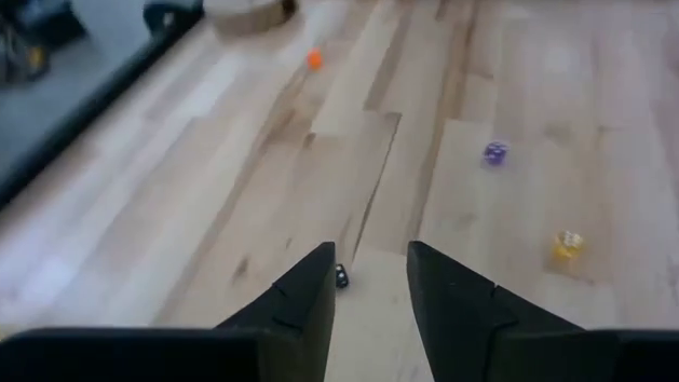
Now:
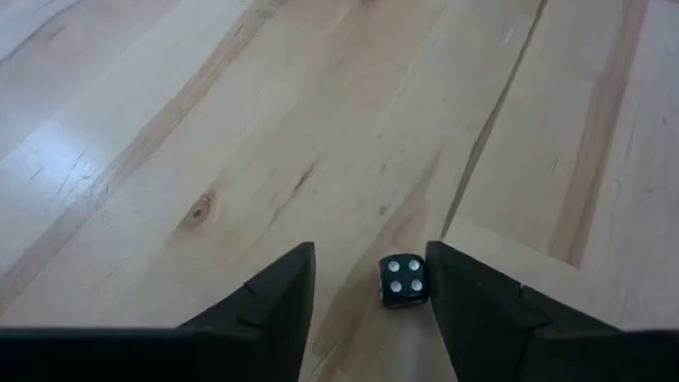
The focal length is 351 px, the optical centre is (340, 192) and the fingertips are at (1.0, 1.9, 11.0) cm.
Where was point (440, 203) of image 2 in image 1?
[351, 241]
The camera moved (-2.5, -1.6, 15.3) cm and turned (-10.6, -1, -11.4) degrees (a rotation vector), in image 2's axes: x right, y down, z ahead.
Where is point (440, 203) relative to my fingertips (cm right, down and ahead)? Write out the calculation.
Match in image 1: (351, 241)
Lens distortion: small
Corrected for the turn = (351, 241) rotated by (10.6, 1, 11.4) degrees = (354, 178)
Disparity in x = 354 − 440 = -86 px
Pixels from centre = 354 − 340 = 14 px
Depth = (focal length × move right − pixels from centre × move ahead) ÷ disparity = (351 × (-2.5) − 14 × 15.3) ÷ (-86) = (-877.5 − 214.2) ÷ (-86) = -1091.7 ÷ (-86) = 12.7 cm
Right of the camera = (x − centre x) × depth ÷ focal length = (440 − 340) × 12.7 ÷ 351 = 3.6 cm
Down from the camera = (y − centre y) × depth ÷ focal length = (203 − 192) × 12.7 ÷ 351 = 0.4 cm
Offset = (right, down, depth) − fingertips = (3.6, 0.4, 12.7) − (1.0, 1.9, 11.0) = (2.6, -1.5, 1.7) cm
Between the fingers? no
